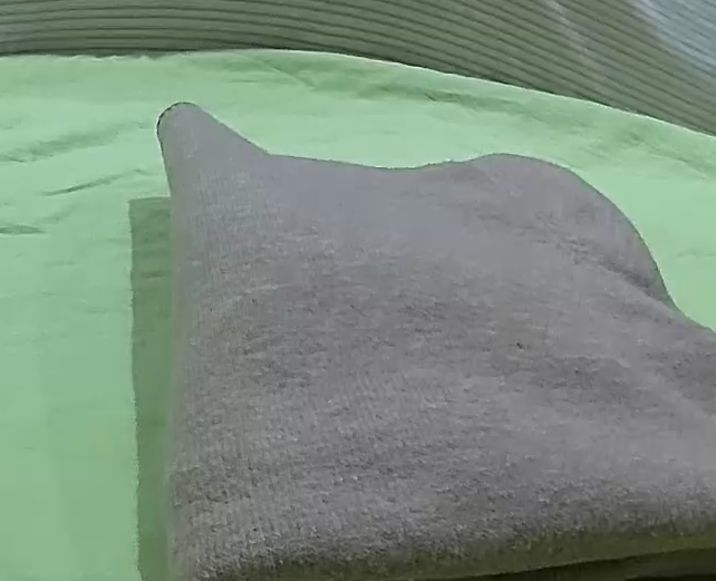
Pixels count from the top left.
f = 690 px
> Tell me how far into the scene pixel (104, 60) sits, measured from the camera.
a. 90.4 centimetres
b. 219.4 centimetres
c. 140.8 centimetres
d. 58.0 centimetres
d
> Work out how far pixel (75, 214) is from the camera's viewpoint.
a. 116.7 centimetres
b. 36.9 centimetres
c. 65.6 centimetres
b
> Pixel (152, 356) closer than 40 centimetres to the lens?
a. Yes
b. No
a
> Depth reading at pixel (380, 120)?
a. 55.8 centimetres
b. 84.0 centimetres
a
